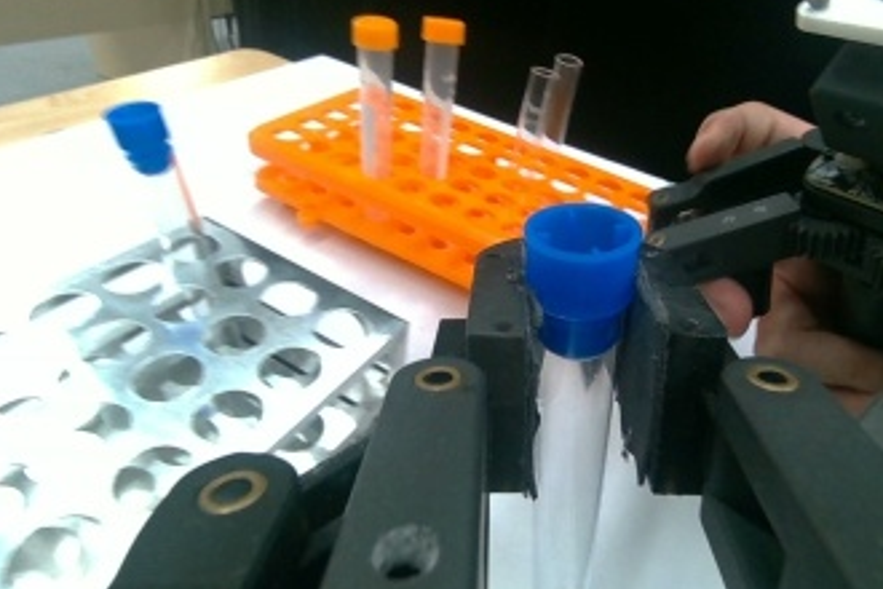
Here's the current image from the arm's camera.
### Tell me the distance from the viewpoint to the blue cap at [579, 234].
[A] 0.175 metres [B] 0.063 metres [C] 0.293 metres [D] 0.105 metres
D

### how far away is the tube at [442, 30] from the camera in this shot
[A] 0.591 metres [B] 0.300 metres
B

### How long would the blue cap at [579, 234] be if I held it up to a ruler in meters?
0.027 metres

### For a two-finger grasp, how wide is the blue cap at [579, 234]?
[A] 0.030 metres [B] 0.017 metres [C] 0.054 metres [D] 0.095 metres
B

